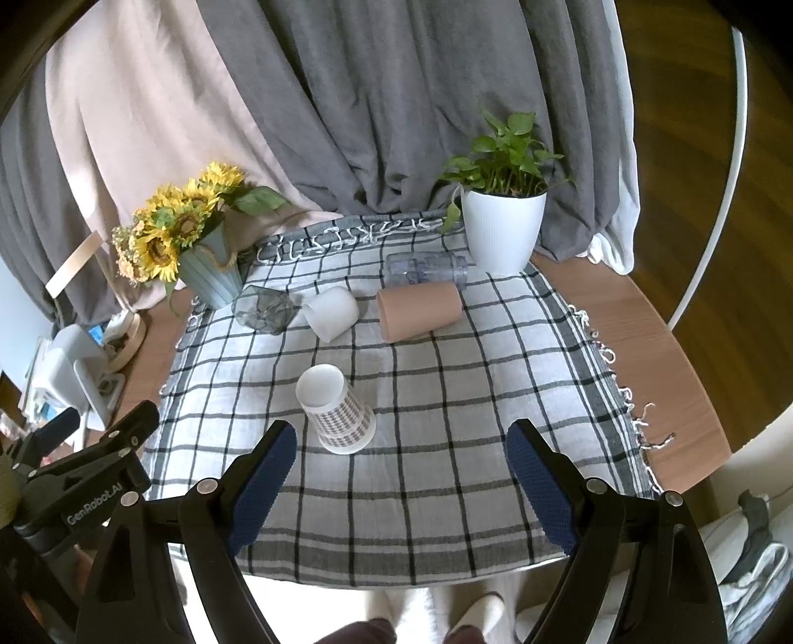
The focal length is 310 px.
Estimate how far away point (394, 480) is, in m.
0.301
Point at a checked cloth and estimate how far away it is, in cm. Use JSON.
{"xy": [430, 504], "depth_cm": 27.8}
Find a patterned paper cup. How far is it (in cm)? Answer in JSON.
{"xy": [345, 423], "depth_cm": 29.7}
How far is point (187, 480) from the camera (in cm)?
31.1
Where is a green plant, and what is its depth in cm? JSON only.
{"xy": [496, 166], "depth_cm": 38.2}
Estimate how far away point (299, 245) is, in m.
0.609
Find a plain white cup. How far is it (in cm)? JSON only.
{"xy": [331, 311], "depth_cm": 40.8}
